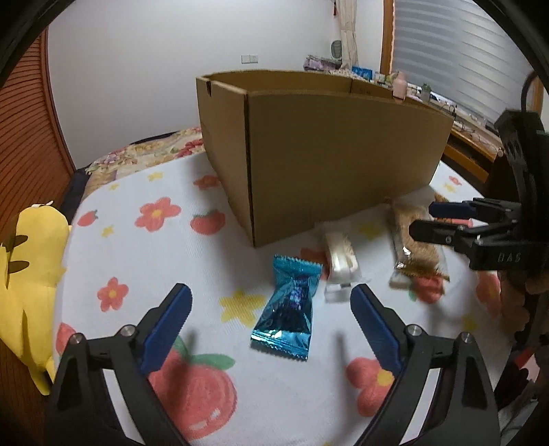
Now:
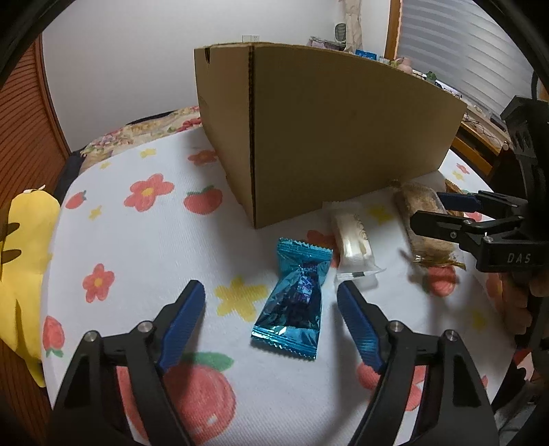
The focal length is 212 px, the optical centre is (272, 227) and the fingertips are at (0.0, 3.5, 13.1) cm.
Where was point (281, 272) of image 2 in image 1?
[277, 284]
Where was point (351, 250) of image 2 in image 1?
[339, 265]
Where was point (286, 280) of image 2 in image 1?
[280, 291]
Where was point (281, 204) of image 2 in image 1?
[277, 225]
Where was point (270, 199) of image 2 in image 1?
[266, 221]
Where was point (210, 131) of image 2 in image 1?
[212, 158]
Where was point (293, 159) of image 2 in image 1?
[285, 187]
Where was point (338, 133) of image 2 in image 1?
[326, 162]
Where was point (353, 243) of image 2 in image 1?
[340, 258]
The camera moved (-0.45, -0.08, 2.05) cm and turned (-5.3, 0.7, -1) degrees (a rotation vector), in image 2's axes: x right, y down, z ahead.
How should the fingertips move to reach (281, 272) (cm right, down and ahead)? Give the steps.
In image 1: (277, 284)
Lens distortion: small
With the camera's turn undone = (277, 284) rotated by (5.3, -0.7, 1) degrees = (274, 263)
Parallax in y = 263 - 272 = -9 px, too small to triangulate
Depth by eye ≈ 13.1 cm
Right of the camera = (x - centre x) × depth / focal length = (281 - 272) × 13.1 / 212 = 0.6 cm
Down from the camera = (y - centre y) × depth / focal length = (272 - 227) × 13.1 / 212 = 2.8 cm
Offset = (right, down, depth) - fingertips = (0.6, 2.8, 13.1) - (0.0, 3.5, 13.1) = (0.6, -0.7, 0.0) cm
Between the fingers? yes
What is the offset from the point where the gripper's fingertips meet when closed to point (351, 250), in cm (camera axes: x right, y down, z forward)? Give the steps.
In image 1: (339, 265)
Lens distortion: small
With the camera's turn undone = (339, 265) rotated by (5.3, -0.7, 1) degrees = (335, 246)
Parallax in x = 335 - 351 = -16 px
Pixels from centre = 335 - 272 = 63 px
Depth = (focal length × move right - pixels from centre × move ahead) / parallax = (212 × (-0.45) - 63 × 2.05) / (-16) = (-95.4 - 129.15) / (-16) = -224.55 / (-16) = 14.0 cm
Right of the camera ≈ 5.5 cm
Down from the camera ≈ 1.6 cm
Offset = (right, down, depth) - fingertips = (5.5, 1.6, 14.0) - (0.0, 3.5, 13.1) = (5.5, -1.9, 0.9) cm
Between the fingers? no
